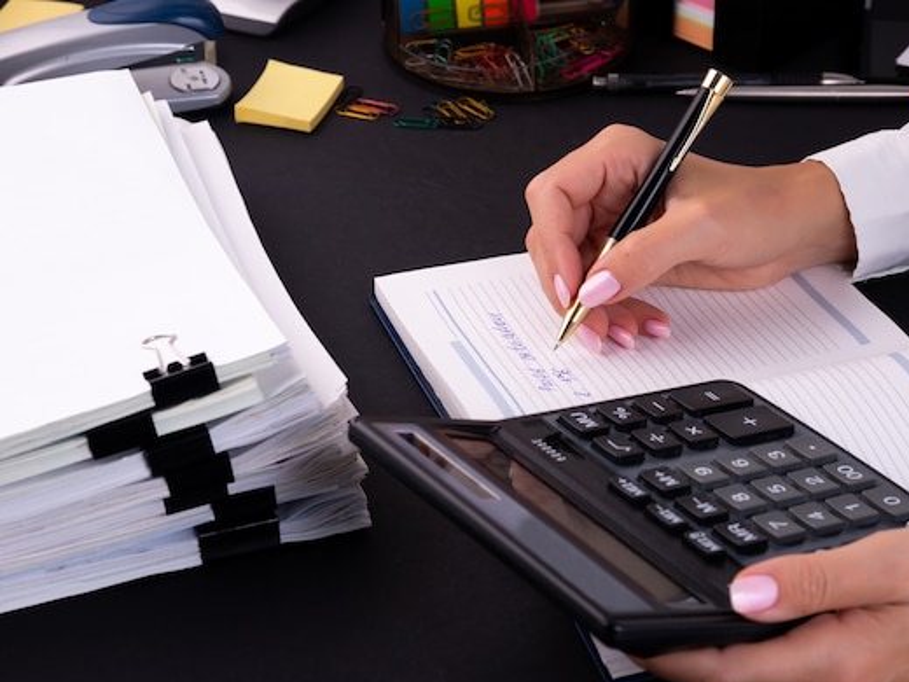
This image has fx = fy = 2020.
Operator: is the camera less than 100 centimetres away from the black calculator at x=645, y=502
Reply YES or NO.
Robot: YES
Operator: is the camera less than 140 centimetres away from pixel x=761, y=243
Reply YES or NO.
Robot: YES
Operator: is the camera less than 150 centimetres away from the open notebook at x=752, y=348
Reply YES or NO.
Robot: YES
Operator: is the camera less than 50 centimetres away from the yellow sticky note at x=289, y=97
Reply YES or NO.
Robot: NO
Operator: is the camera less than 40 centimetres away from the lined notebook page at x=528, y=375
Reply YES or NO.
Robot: NO
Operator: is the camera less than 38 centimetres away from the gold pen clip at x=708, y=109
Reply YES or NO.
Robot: NO
